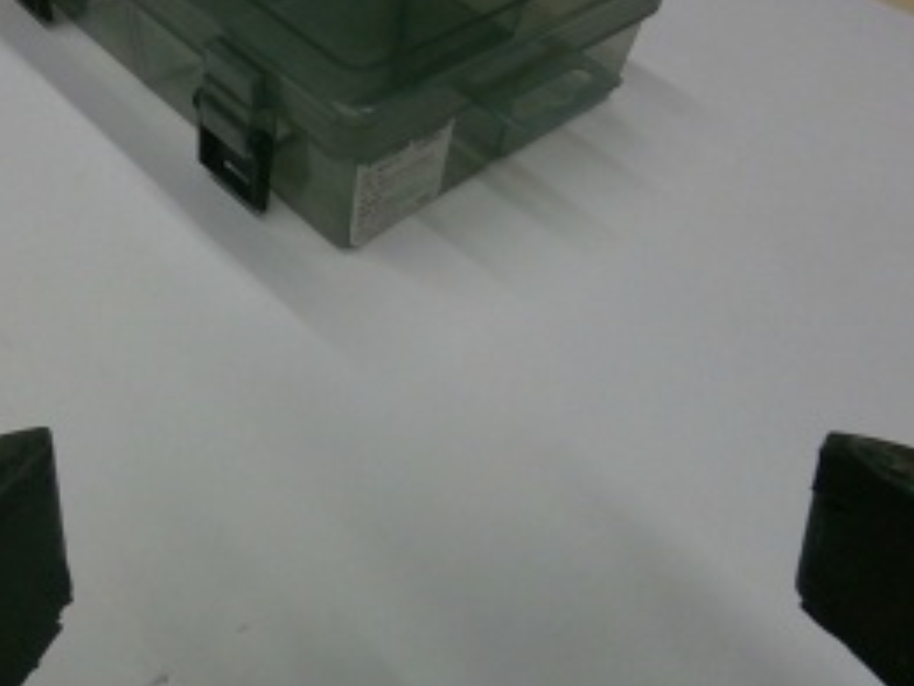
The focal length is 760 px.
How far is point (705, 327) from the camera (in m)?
0.207
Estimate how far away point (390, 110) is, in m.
0.176
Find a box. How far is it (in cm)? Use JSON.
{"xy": [355, 92], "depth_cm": 17.5}
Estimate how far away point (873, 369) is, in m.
0.204
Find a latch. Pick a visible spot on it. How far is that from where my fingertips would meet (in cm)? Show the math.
Where the fingertips would meet: pixel (426, 452), depth ≈ 11.2 cm
Latch: pixel (236, 117), depth ≈ 19.3 cm
Forward = object depth - fingertip depth = 19.3 - 11.2 = 8.1 cm
Right of the fingertips ≈ -4.2 cm
Down from the fingertips ≈ -8.0 cm
Distance = √(forward² + right² + down²) = √(8.1² + (-4.2)² + (-8.0)²) = 12.1 cm
